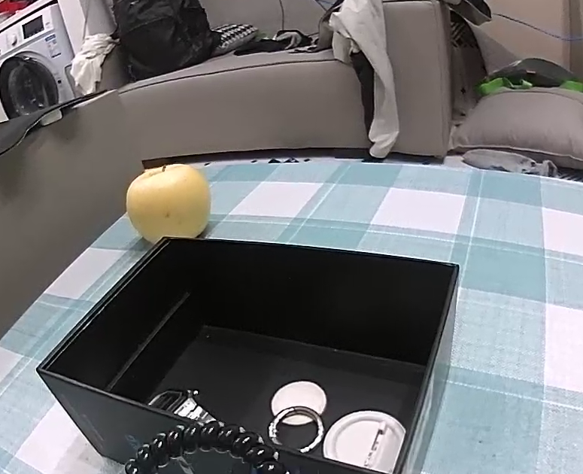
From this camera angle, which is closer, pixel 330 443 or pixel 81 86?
pixel 330 443

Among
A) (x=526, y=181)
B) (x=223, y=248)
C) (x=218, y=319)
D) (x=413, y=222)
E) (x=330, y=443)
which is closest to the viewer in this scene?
(x=330, y=443)

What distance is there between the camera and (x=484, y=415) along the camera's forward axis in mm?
215

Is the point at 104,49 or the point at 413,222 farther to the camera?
the point at 104,49

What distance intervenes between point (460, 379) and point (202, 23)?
5.492 ft

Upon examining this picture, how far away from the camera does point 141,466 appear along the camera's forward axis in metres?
0.118

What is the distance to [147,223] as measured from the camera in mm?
391

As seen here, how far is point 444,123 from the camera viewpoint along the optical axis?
130.6 centimetres

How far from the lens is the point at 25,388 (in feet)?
0.946

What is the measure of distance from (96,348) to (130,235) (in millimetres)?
252

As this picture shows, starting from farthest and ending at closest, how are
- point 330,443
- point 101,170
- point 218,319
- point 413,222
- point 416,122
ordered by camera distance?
1. point 416,122
2. point 101,170
3. point 413,222
4. point 218,319
5. point 330,443

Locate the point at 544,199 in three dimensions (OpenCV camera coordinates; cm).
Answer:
(24.3, -5.0, 40.7)

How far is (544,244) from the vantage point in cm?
34.2

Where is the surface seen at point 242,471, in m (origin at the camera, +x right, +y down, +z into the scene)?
(-0.012, 0.058, 0.105)

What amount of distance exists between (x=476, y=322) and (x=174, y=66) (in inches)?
61.79

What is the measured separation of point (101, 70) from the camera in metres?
1.566

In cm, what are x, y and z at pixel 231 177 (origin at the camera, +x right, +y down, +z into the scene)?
(-6.9, -7.2, 54.4)

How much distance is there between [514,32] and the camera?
156.9 centimetres

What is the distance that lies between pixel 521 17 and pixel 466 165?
0.794m

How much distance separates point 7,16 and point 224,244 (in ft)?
8.025

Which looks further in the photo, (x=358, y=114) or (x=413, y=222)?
(x=358, y=114)

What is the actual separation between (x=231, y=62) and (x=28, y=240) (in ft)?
4.016

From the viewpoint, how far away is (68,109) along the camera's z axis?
482mm
